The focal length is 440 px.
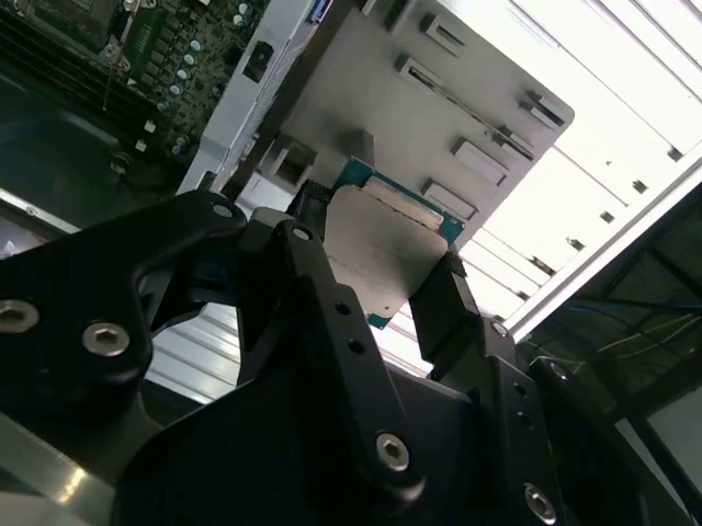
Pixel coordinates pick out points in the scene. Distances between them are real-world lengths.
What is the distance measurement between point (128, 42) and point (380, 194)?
0.33 metres

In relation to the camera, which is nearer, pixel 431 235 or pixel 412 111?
pixel 431 235

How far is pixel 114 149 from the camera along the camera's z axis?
38.4 cm

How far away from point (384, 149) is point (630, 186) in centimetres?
24.8

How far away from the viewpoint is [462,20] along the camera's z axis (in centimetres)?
35.3

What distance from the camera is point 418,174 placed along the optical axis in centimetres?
41.6

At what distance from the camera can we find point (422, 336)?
142mm

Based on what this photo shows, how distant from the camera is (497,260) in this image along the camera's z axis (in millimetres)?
470

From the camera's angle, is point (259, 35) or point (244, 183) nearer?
point (259, 35)

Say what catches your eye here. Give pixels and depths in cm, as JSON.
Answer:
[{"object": "cpu", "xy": [378, 247], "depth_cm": 14.7}, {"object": "grey fixture plate", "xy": [439, 99], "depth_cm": 38.2}]

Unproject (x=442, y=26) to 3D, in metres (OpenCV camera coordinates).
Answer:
(0.073, -0.182, 0.336)

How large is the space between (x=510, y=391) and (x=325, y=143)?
34.5 centimetres

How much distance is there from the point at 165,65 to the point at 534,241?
0.39 meters

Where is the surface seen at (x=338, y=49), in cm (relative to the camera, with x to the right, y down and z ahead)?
(-0.9, -17.7, 36.4)

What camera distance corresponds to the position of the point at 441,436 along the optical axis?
8.0 centimetres

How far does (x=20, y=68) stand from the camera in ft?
1.19

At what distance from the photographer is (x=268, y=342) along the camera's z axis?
96 mm

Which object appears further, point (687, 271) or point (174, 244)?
point (687, 271)
